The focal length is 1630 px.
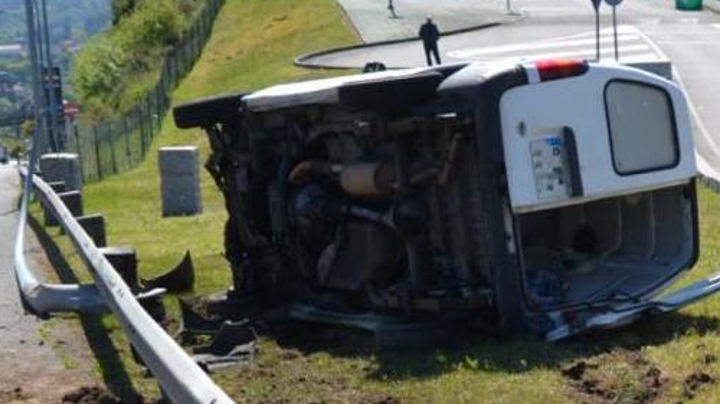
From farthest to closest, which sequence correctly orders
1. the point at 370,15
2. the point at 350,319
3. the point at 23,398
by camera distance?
the point at 370,15 → the point at 350,319 → the point at 23,398

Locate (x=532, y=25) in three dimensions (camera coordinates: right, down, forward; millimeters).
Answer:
(6609, -6801, 62646)

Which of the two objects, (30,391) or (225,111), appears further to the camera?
(225,111)

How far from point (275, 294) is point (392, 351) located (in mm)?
2115

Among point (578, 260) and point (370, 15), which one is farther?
point (370, 15)

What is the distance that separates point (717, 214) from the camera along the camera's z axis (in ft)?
57.1

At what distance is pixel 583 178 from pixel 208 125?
3.76 m

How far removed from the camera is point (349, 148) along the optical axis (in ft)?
36.1

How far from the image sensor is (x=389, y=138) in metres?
10.3

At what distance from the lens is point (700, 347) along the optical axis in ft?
31.0

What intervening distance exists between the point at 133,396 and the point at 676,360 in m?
3.09

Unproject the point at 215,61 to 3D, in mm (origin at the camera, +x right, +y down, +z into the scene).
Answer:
(-5910, -5765, 66960)

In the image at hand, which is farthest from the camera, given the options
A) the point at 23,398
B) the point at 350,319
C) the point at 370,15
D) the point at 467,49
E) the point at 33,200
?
the point at 370,15

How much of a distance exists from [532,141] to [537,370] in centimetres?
152

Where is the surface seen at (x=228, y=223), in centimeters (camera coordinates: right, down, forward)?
(-105, 17, 1307)

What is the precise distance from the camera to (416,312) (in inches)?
405

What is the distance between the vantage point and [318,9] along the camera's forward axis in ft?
243

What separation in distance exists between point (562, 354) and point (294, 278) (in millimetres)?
3013

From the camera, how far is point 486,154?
9.68 metres

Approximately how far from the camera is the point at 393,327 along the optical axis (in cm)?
1019

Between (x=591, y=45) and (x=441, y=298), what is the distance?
140 feet

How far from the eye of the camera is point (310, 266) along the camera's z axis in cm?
1169

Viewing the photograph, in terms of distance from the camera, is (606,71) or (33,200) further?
(33,200)
